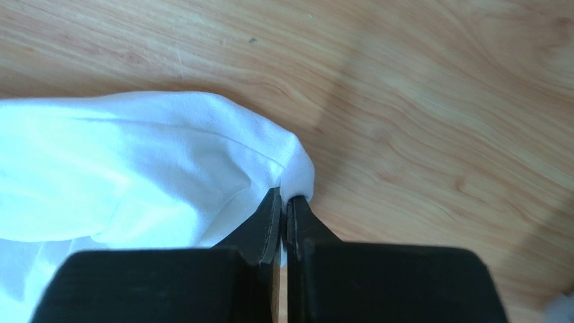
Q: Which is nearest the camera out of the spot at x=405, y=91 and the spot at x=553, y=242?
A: spot at x=405, y=91
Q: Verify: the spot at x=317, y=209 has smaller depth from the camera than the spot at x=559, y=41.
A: No.
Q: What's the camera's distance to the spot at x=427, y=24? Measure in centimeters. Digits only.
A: 11.8
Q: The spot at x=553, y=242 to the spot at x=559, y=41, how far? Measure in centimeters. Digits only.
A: 11.9
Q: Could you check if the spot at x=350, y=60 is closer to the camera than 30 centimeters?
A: Yes.
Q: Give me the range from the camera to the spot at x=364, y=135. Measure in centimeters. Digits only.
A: 14.4
